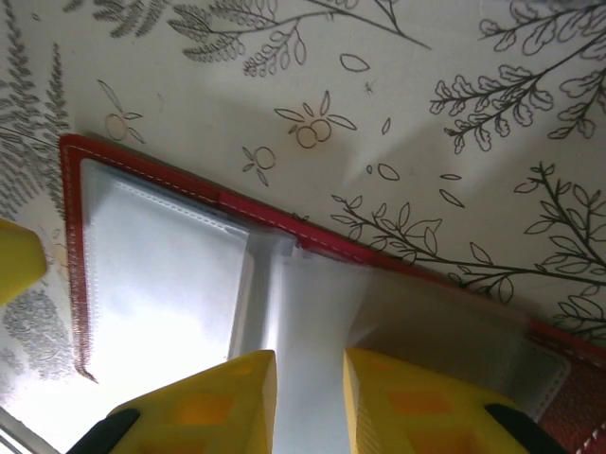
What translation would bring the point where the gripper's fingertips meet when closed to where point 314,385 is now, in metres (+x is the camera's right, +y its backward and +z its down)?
(0.001, -0.012, 0.010)

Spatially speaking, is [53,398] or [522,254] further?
[53,398]

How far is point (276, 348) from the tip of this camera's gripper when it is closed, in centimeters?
1.7

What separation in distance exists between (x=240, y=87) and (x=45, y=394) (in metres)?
0.21

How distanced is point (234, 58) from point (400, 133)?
0.141 ft

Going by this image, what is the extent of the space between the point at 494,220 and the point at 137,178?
0.10 metres

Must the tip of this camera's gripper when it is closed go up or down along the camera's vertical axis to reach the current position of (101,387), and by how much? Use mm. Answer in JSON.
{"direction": "down", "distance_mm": 37}

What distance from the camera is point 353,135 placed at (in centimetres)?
8.1

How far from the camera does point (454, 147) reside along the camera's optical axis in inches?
2.87

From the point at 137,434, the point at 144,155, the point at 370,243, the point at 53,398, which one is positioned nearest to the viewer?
the point at 137,434

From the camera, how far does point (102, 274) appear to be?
13.2 centimetres

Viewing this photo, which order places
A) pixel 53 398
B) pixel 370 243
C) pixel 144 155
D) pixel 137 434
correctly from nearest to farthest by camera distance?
pixel 137 434
pixel 370 243
pixel 144 155
pixel 53 398

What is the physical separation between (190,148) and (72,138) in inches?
1.88

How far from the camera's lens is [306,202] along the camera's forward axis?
3.58 inches

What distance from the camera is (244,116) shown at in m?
0.09

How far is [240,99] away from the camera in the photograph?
0.09 meters

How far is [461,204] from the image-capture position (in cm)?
7.6

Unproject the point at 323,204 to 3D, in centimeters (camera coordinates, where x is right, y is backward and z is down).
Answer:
(0.4, -8.9, -0.5)

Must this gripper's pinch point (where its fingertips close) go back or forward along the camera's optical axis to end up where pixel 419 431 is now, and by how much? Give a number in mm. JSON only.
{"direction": "back", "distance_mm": 35}

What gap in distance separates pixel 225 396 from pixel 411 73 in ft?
0.24

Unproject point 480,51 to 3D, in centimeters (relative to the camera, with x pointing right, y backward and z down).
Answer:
(3.1, -6.6, -3.2)

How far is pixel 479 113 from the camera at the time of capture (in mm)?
69

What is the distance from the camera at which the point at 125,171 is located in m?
0.11

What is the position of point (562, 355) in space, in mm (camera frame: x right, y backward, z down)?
(53, -76, 27)

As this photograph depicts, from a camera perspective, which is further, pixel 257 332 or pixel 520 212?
pixel 257 332

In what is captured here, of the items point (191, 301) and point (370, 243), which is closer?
point (370, 243)

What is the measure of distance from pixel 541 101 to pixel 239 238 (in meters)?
0.07
